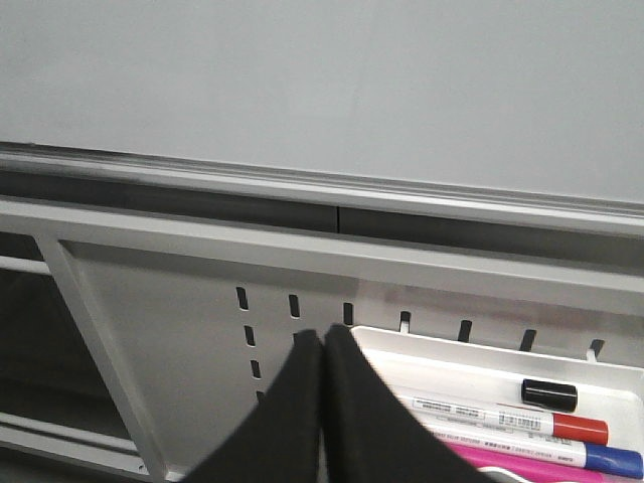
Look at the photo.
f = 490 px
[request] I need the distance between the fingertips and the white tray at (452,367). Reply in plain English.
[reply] About 9.8 inches from the white tray at (452,367).
